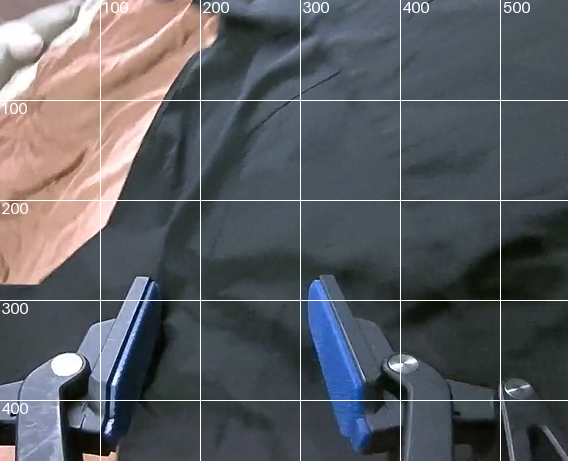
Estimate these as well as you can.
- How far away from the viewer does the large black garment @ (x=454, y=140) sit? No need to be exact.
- 178 mm.
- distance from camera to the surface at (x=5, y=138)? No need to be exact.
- 686 mm.
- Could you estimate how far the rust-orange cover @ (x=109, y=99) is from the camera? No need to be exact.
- 550 mm.
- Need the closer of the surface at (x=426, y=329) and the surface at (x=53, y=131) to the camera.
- The surface at (x=426, y=329).
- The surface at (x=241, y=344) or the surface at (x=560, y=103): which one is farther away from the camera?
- The surface at (x=241, y=344).
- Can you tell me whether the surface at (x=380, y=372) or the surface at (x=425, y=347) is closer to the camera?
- The surface at (x=380, y=372).
